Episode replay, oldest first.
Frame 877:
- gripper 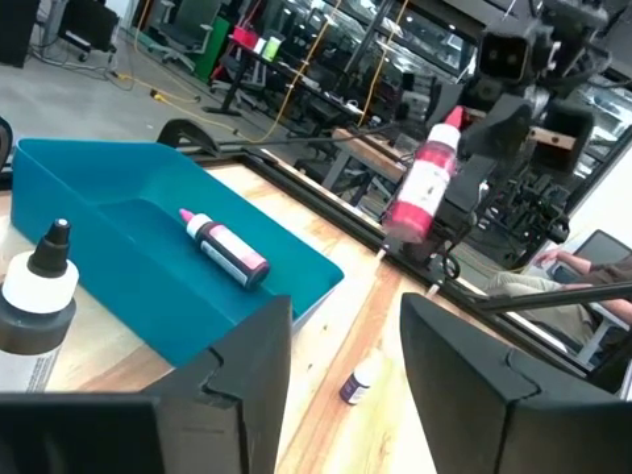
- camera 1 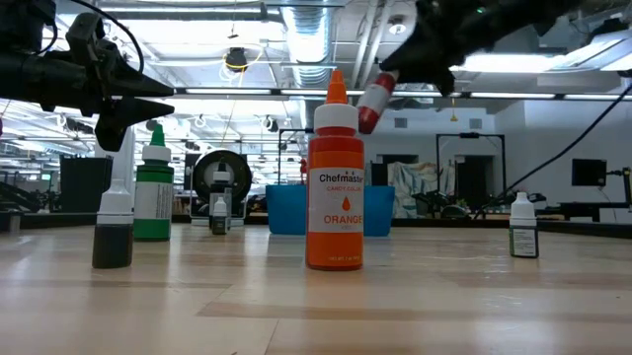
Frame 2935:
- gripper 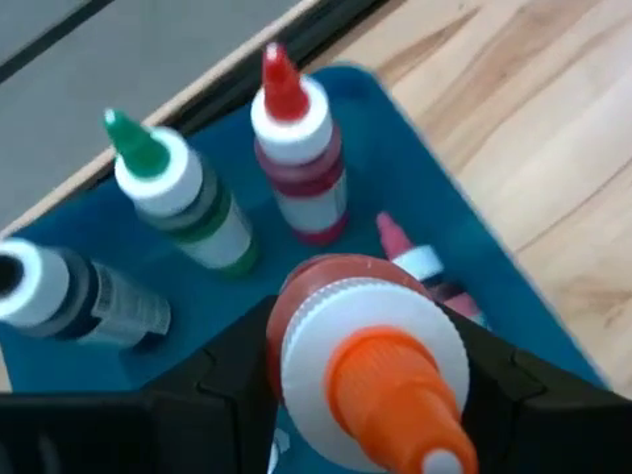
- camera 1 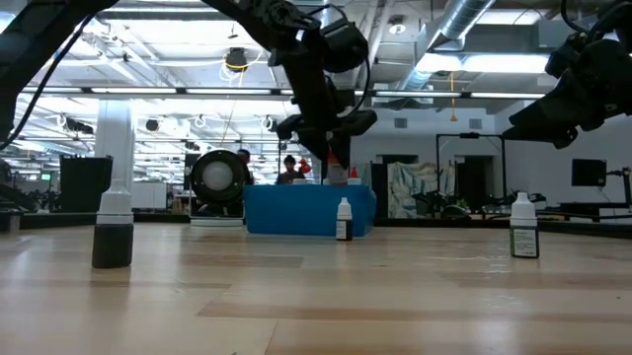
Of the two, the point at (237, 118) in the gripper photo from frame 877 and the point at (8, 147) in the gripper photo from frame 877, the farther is the point at (237, 118) in the gripper photo from frame 877.
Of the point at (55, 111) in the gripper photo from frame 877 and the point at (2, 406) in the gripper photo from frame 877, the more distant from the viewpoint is the point at (55, 111) in the gripper photo from frame 877.
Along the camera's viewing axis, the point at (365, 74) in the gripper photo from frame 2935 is 19cm out.
